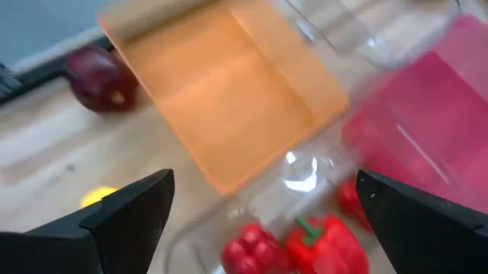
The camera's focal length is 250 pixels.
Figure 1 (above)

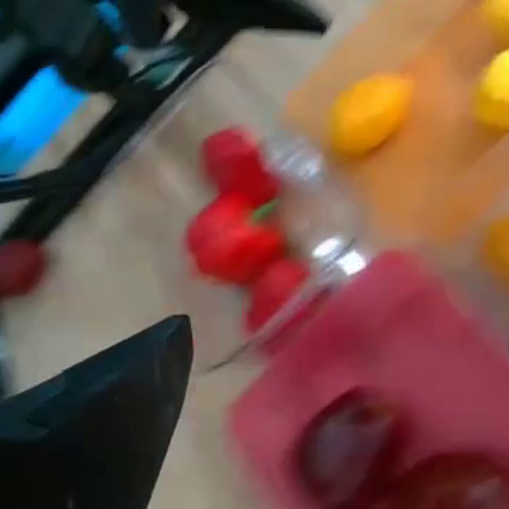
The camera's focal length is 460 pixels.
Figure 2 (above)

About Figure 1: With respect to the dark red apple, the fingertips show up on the right side of the frame.
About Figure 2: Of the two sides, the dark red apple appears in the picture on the right.
